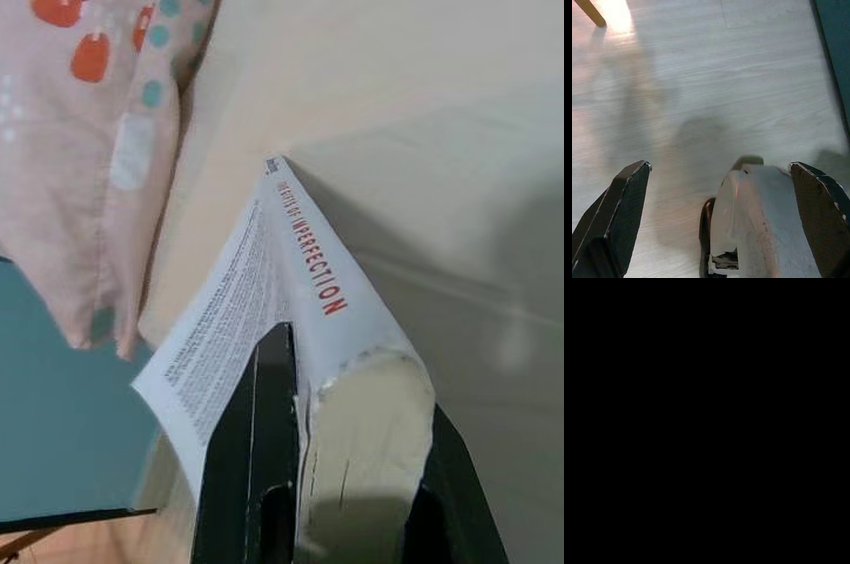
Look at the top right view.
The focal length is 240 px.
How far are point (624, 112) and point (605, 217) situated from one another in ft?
1.710

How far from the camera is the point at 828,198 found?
0.262 feet

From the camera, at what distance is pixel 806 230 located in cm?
9.6

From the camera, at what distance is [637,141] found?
548 mm

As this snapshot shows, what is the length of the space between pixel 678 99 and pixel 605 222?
0.524 m

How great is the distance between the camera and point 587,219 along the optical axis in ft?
0.230

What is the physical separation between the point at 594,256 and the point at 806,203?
0.257ft

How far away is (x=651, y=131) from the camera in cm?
55.6

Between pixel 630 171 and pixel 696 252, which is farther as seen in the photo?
pixel 696 252

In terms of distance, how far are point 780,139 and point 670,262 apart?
1.275ft

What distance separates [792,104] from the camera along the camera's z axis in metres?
0.612

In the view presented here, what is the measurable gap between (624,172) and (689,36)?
1.941 ft

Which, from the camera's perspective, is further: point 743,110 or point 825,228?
point 743,110

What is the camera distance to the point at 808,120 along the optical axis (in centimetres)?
61.0

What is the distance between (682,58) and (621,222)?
22.50 inches

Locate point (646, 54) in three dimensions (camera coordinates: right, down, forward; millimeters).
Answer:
(-162, -213, 587)

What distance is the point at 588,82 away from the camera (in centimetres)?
55.4

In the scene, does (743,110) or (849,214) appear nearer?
(849,214)

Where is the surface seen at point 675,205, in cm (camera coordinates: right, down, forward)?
(-8.3, 15.5, 55.2)

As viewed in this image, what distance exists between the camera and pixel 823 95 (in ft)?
2.070

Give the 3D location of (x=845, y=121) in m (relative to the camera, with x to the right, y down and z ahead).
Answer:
(0.360, -0.047, 0.638)
